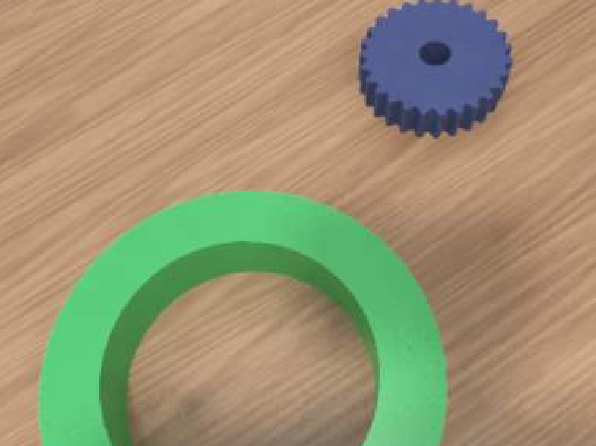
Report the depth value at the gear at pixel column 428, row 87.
0.220 m

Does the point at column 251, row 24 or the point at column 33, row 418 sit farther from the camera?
the point at column 251, row 24

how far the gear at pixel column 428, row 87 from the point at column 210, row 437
0.133 m

